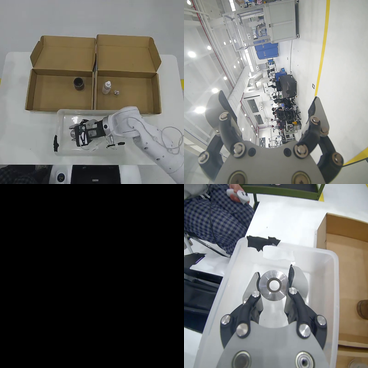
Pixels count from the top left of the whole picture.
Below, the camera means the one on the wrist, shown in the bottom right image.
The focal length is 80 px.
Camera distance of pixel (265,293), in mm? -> 108 millimetres
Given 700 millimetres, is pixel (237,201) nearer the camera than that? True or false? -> true
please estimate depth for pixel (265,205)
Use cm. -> 33.9 centimetres
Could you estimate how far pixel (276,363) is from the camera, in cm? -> 4.5 centimetres
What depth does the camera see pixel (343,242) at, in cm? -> 27.0 centimetres
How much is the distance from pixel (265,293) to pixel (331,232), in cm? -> 32.1 centimetres
